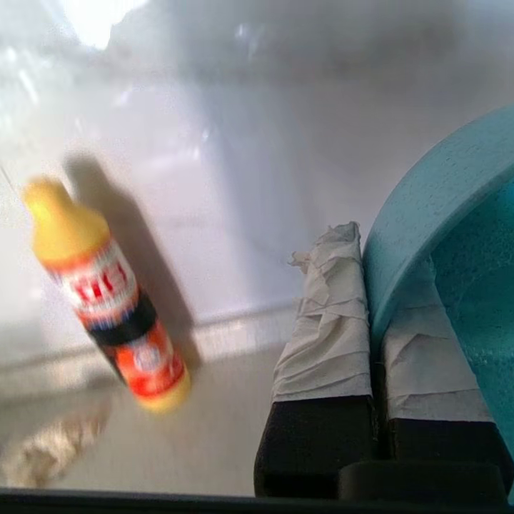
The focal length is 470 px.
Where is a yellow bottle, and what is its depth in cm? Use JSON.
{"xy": [75, 247], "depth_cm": 38.1}
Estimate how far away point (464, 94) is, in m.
0.42
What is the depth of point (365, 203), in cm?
47.0
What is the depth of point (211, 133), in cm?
41.6
